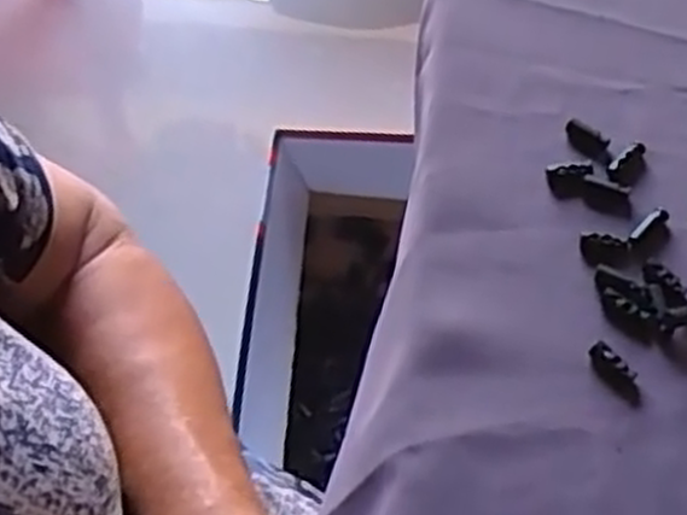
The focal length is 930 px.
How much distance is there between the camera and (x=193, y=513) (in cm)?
32.1

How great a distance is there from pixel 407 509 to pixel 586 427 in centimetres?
8.8

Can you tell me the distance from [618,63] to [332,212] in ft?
1.914

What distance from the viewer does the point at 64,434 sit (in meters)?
0.291

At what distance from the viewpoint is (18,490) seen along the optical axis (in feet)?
0.888

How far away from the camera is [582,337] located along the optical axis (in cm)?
43.6

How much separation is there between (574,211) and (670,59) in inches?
4.62

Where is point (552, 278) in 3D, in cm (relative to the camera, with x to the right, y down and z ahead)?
(10.4, 1.0, 45.5)

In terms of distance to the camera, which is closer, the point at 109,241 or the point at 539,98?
the point at 109,241

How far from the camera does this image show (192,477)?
328 millimetres

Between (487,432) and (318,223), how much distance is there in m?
0.666

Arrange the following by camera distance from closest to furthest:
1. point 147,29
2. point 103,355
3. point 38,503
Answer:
point 38,503 → point 103,355 → point 147,29

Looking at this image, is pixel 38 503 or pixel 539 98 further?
pixel 539 98

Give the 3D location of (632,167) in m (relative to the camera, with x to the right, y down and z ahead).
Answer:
(0.152, -0.047, 0.473)

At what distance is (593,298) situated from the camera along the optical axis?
44.5 cm

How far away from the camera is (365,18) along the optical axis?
4.668 feet

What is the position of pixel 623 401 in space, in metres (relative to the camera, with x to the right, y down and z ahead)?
(0.130, 0.067, 0.423)

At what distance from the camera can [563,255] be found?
45.8cm

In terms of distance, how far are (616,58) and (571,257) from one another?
0.427ft

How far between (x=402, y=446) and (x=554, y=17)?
0.860ft

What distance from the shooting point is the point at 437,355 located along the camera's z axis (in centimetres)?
44.0

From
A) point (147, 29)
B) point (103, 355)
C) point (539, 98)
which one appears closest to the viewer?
point (103, 355)
